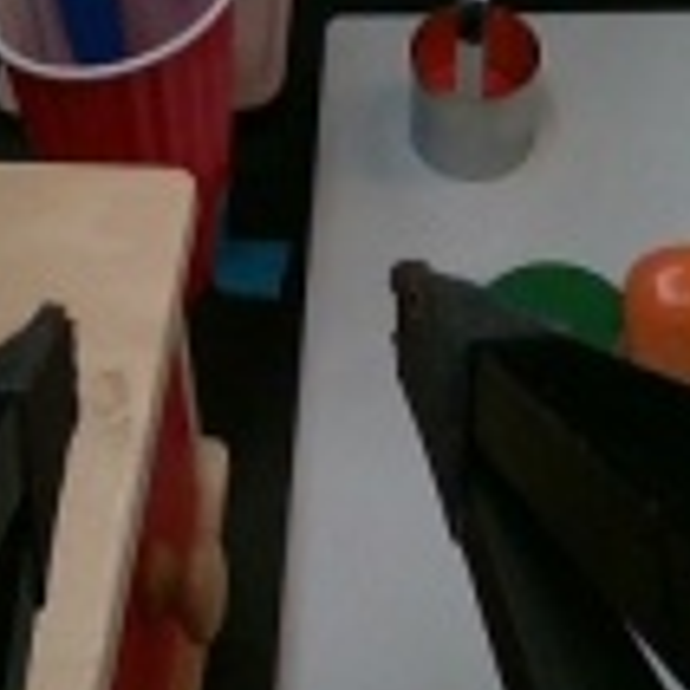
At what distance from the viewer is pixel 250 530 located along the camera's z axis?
1.123ft

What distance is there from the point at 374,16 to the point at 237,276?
135mm

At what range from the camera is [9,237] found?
0.27 meters

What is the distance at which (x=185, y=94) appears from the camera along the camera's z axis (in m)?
0.34

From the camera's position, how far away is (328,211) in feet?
1.35

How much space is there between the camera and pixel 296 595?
0.33 m

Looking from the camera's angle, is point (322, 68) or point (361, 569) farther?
point (322, 68)

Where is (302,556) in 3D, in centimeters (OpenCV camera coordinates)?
(-1.4, 5.0, 33.3)

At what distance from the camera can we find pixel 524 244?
0.40 m

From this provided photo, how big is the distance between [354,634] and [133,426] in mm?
106

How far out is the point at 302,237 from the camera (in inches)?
16.10

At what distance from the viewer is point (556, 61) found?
0.45m

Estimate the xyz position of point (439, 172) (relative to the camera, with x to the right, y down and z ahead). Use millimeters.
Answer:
(38, -53, 418)

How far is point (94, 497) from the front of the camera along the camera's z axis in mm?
233

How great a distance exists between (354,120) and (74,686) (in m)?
0.26

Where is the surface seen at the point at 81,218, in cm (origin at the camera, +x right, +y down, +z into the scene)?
(-7.3, -2.6, 27.8)

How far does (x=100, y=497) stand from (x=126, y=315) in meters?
0.04

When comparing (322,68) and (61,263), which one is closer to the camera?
(61,263)

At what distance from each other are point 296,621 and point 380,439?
5.8cm

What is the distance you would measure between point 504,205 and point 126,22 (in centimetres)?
15.8
